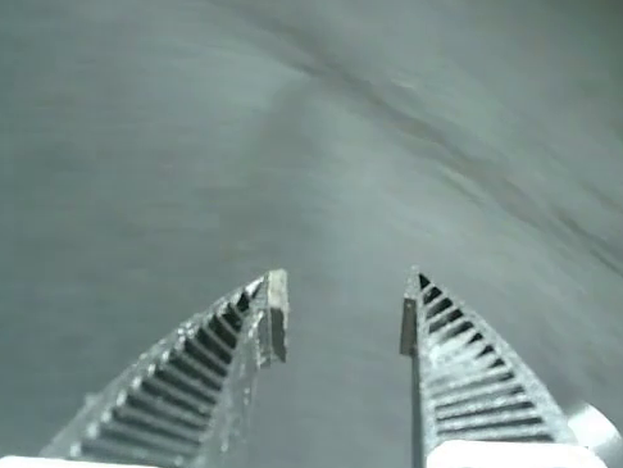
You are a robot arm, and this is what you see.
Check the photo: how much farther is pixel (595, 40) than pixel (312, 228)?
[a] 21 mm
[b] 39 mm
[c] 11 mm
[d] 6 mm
b
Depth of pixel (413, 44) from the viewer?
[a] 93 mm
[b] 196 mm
b
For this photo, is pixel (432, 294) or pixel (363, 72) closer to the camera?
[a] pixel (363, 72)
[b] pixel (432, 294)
b
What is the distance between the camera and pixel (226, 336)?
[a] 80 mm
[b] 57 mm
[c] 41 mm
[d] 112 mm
d
